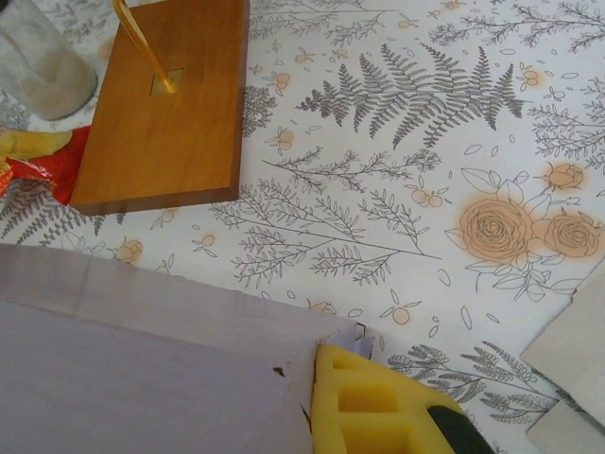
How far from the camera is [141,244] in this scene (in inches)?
10.09

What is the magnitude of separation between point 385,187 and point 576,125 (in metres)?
0.13

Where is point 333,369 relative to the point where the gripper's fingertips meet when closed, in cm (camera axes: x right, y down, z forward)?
(0.5, -0.5, -1.5)

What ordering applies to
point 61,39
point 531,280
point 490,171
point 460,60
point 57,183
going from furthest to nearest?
point 61,39, point 460,60, point 57,183, point 490,171, point 531,280

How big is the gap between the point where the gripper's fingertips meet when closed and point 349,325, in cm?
11.0

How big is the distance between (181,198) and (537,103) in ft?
0.83

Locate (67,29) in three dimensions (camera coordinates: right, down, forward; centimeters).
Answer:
(-24.7, -20.5, 38.0)

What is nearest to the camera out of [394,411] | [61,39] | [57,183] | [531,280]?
[394,411]

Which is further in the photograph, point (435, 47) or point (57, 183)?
point (435, 47)

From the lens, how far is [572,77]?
254mm

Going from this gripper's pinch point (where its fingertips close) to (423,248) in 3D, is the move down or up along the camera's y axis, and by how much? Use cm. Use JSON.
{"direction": "up", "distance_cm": 2.3}

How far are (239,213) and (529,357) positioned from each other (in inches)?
7.46

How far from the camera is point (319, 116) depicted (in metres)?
0.28

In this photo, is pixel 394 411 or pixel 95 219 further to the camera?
pixel 95 219

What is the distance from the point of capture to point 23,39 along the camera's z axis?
270 millimetres

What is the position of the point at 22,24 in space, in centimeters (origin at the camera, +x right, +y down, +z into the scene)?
(-20.5, -14.7, 26.5)

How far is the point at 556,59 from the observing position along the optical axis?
0.860 ft

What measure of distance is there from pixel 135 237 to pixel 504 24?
0.32 metres

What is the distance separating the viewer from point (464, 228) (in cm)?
22.3

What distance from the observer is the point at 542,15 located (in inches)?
11.06

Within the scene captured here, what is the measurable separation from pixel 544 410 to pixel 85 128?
1.166 feet

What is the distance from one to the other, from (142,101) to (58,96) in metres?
0.08

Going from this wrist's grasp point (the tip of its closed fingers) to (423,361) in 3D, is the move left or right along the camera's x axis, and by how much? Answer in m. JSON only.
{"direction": "right", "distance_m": 0.062}

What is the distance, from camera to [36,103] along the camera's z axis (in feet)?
1.00

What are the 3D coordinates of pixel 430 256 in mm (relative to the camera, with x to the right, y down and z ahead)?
(74, 18, 219)

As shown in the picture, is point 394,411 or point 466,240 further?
point 466,240

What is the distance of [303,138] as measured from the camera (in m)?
0.27
